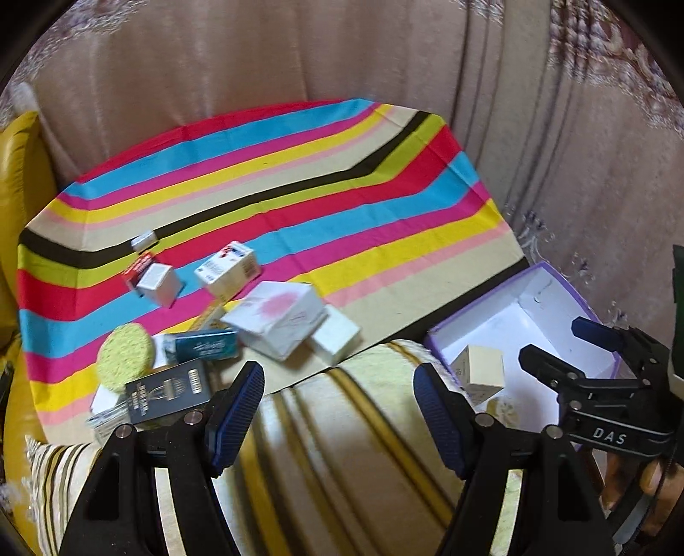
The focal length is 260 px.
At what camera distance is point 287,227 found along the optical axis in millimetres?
396

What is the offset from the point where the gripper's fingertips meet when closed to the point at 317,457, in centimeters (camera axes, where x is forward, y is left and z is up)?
(0.2, 1.2, -6.1)

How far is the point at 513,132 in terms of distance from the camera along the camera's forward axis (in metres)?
0.621

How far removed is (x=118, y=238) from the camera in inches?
14.76

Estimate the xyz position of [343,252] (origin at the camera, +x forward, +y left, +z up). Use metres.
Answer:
(0.357, -0.008, 0.057)

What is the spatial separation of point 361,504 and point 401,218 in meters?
0.403

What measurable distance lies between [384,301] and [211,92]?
597mm

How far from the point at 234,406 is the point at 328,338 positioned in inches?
6.15

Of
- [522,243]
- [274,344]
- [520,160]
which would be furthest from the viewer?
[522,243]

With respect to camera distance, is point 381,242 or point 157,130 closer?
point 381,242

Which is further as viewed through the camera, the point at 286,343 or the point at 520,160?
the point at 520,160

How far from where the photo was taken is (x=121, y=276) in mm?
328

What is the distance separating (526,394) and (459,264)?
0.781 feet

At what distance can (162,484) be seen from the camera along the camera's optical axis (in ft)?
0.359

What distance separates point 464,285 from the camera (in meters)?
0.322

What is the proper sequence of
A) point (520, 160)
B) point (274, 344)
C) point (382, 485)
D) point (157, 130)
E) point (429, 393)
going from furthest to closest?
point (520, 160) → point (157, 130) → point (274, 344) → point (382, 485) → point (429, 393)

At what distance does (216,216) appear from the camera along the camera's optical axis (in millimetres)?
426

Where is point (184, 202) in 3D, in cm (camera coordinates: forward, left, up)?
(44.9, 31.2, 18.7)

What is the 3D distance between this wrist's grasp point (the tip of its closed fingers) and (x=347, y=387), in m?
0.067

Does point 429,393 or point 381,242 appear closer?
point 429,393

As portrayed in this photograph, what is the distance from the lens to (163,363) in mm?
205

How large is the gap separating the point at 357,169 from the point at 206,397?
528 mm

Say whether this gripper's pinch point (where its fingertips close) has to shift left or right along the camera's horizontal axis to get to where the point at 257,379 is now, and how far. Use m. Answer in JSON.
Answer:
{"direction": "left", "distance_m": 0.034}

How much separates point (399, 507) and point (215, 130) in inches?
27.90

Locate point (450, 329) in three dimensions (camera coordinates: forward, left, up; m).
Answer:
(0.309, -0.142, -0.045)

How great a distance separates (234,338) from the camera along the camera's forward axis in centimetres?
23.9

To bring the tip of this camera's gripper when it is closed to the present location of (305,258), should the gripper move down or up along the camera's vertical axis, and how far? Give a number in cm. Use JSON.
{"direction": "up", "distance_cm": 8.3}
